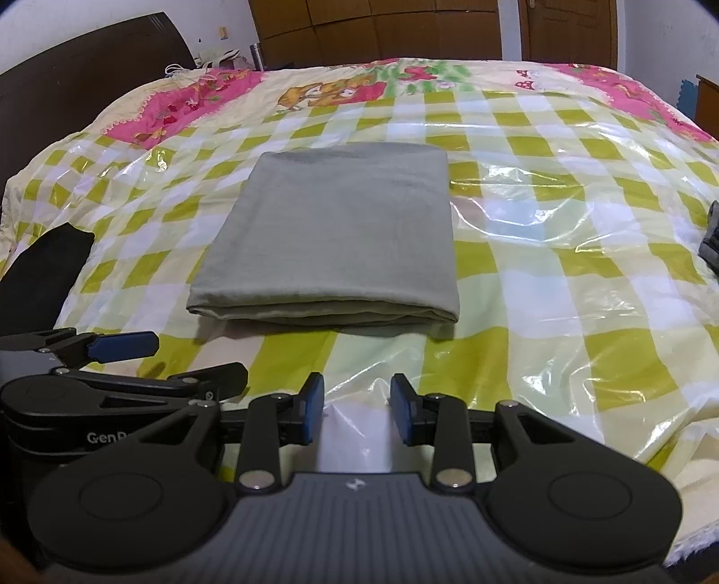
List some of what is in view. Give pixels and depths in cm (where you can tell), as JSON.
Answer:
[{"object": "black cloth", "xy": [45, 270]}, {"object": "pants", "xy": [333, 234], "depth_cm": 25.7}]

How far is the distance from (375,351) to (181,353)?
6.15 inches

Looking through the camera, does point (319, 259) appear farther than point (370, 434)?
Yes

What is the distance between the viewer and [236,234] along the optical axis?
0.269 m

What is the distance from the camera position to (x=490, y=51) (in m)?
1.642

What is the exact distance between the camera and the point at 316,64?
193.5cm

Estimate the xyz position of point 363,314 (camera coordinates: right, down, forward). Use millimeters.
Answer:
(4, 8, 211)

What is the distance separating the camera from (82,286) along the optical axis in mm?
353

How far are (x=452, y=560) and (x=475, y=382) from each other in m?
0.146

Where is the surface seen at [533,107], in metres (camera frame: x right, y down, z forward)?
(0.302, -0.334, 0.444)

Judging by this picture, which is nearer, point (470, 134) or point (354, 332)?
point (354, 332)

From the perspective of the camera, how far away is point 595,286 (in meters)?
0.206

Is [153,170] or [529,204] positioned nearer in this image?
[529,204]

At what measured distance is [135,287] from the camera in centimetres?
31.1

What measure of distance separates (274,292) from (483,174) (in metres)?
0.259

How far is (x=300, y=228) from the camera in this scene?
0.267 metres

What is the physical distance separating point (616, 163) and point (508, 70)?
0.565 metres

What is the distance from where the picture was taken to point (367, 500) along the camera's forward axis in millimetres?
52
